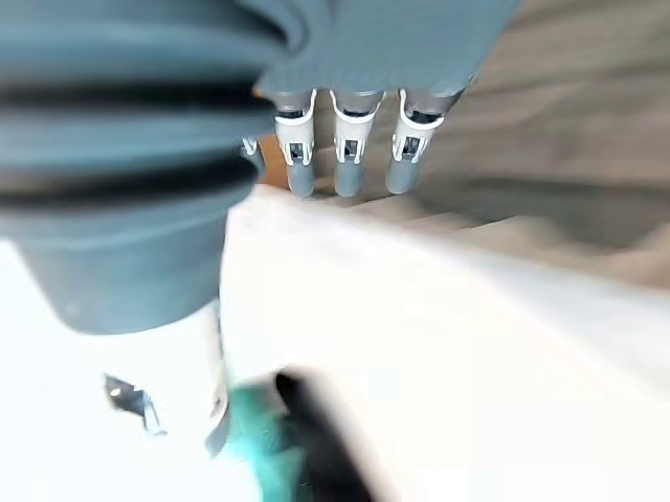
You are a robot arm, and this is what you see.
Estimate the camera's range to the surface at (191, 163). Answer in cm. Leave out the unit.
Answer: 6.5
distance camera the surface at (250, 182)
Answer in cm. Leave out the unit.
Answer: 7.2
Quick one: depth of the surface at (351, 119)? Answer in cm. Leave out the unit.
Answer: 14.0
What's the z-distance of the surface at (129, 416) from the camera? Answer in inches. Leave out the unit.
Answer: 5.6
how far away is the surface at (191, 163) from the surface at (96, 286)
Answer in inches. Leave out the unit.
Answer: 1.6
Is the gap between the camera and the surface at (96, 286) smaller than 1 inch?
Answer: No
